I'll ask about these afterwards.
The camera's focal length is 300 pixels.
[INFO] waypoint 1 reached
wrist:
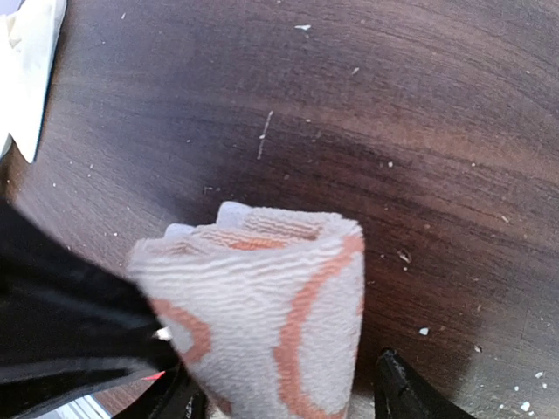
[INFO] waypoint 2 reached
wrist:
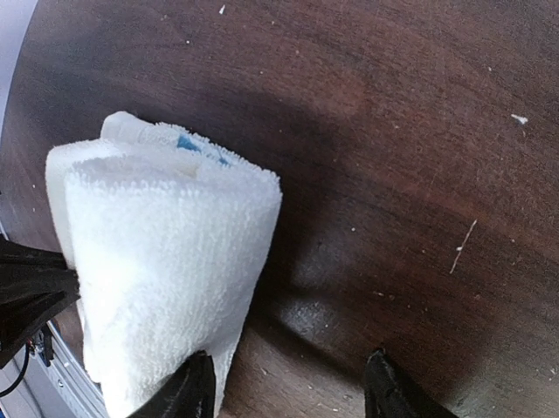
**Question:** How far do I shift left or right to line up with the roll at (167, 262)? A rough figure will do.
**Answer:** 3 cm left

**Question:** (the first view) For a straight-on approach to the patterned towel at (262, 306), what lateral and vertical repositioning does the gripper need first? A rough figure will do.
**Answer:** 1 cm left and 5 cm up

